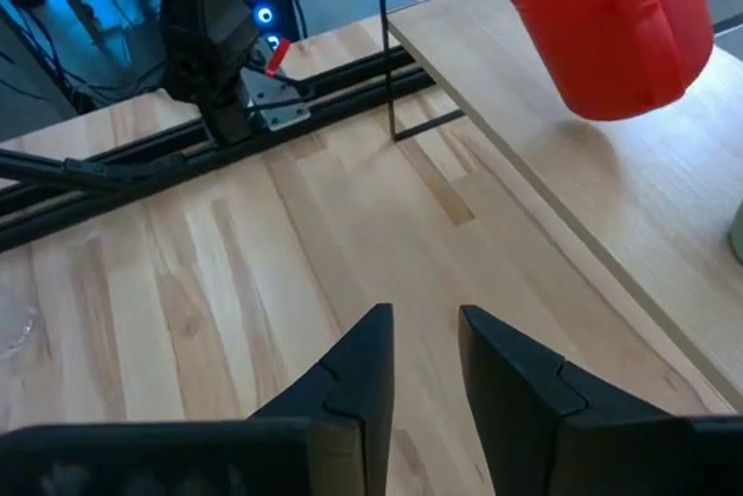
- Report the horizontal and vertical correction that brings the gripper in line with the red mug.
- Jog 10.9 cm right and 7.1 cm up.
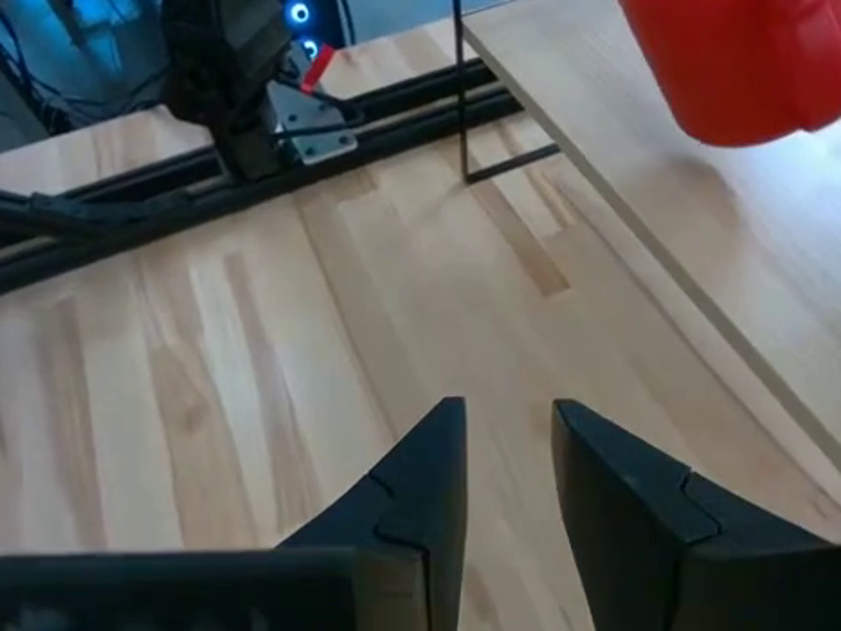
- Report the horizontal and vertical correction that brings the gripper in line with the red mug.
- Jog 10.5 cm right and 7.3 cm up.
